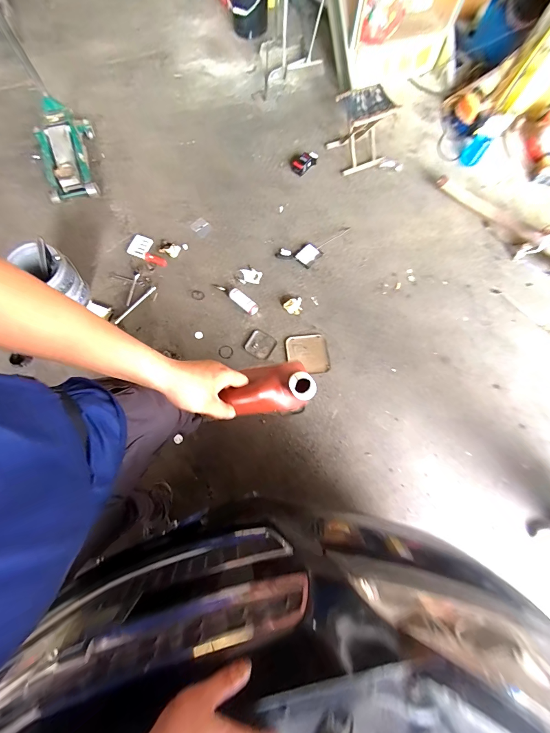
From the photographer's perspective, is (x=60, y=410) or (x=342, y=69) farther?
(x=342, y=69)

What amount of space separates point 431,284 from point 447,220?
1.556ft

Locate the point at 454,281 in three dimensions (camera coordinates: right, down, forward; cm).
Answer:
(104.6, -49.6, 172.0)

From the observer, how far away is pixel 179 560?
68.4 cm

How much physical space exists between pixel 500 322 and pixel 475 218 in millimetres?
708

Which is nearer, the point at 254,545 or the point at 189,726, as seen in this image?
the point at 189,726

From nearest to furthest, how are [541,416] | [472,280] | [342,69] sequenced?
[541,416] < [472,280] < [342,69]

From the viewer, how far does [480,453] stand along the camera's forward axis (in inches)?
56.28

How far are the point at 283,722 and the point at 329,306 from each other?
1.505m

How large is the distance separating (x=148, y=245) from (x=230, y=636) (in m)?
1.781

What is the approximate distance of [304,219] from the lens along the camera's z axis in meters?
1.781

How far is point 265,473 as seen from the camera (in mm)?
1373

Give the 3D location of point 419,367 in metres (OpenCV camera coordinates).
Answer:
(0.748, 0.005, 1.528)

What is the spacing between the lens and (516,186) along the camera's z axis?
1940 mm

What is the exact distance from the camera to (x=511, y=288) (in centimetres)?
174.1

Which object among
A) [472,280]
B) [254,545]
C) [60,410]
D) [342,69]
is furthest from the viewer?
[342,69]

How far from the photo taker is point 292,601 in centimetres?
50.1

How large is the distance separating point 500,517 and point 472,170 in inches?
81.88

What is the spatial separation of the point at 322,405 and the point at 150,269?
47.39 inches

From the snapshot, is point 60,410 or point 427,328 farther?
point 427,328

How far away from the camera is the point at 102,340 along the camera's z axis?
1.215 feet

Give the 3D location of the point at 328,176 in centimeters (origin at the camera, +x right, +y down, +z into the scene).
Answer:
(33.9, -120.0, 187.1)

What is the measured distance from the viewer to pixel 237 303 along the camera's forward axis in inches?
61.99
